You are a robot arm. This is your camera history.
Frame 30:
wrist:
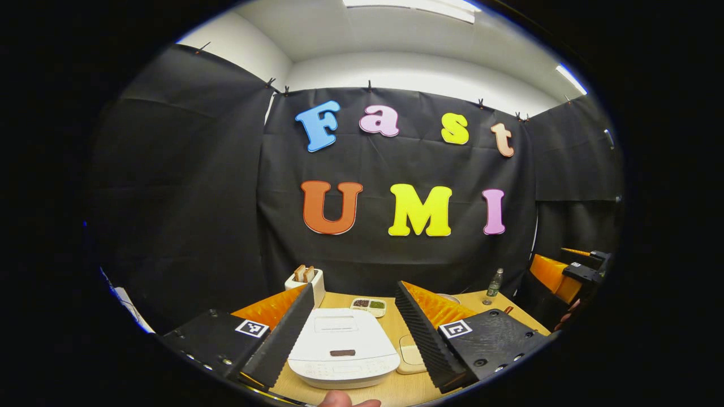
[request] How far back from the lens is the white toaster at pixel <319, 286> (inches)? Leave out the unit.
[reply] 24.2
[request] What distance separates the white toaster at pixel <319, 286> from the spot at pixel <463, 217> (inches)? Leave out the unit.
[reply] 29.9
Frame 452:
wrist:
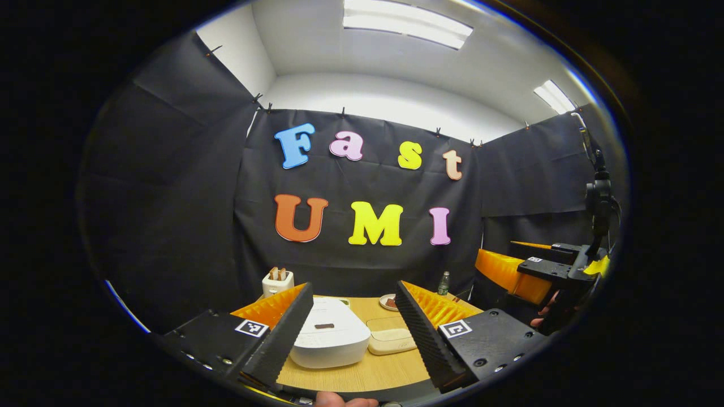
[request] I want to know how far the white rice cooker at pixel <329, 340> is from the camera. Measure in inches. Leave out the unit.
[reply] 10.5
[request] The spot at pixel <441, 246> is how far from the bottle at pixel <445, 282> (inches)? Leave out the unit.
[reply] 12.8
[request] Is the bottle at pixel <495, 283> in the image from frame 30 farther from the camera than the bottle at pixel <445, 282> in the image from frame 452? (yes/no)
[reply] No
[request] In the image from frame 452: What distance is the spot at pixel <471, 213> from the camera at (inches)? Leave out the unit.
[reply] 41.6
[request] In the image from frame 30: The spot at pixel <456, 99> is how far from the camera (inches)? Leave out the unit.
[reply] 32.3
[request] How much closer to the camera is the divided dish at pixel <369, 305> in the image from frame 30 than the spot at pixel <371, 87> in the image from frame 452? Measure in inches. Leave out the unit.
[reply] 37.4
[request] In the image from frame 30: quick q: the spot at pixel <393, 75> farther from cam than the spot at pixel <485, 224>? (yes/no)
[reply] Yes
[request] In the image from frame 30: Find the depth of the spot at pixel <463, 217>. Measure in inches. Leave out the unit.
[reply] 32.0
